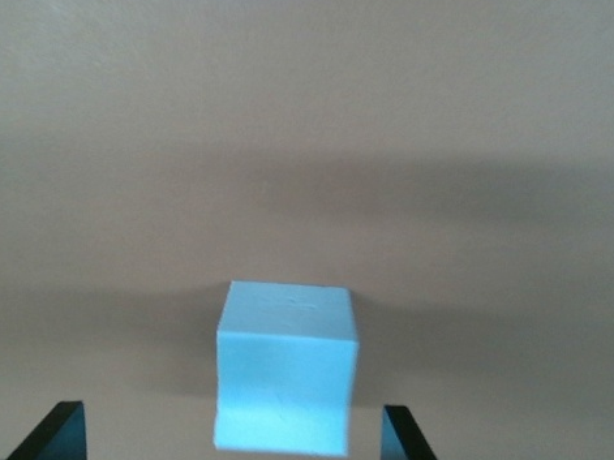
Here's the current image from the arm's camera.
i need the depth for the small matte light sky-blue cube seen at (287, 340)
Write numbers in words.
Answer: Twenty-two centimetres.
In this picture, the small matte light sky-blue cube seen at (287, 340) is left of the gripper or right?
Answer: Right.
